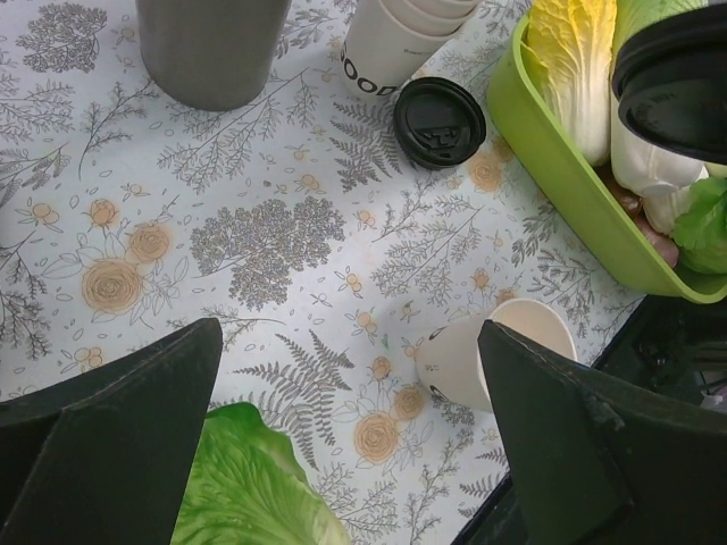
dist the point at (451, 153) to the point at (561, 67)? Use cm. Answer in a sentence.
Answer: It's about 13.8 centimetres.
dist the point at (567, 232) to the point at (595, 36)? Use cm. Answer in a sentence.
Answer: It's about 19.5 centimetres.
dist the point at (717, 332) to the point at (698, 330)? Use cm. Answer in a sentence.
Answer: It's about 1.9 centimetres.
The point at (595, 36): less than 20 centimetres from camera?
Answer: nope
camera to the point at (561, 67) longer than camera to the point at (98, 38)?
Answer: yep
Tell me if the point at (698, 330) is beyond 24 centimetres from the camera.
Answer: yep
